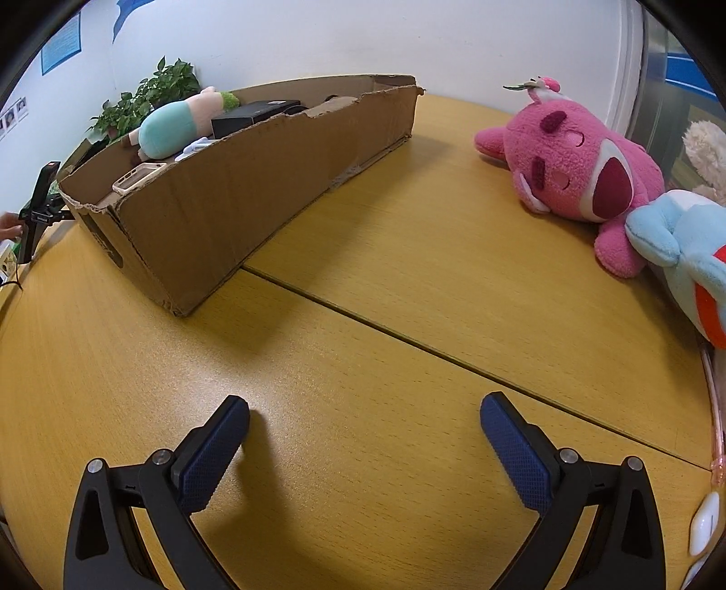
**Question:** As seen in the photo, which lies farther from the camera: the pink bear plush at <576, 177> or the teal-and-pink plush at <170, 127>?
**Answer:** The teal-and-pink plush.

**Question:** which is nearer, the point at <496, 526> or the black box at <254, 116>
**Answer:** The point at <496, 526>.

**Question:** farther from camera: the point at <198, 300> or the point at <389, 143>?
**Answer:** The point at <389, 143>.

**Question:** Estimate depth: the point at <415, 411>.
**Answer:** ~11.8 cm.

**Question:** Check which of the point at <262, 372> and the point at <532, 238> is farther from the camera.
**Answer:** The point at <532, 238>.

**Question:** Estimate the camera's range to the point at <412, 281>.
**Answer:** ~16.3 cm.

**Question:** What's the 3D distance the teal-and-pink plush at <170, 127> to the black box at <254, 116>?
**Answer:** ~15.4 cm.

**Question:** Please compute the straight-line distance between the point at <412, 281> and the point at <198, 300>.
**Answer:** ~13.3 cm.

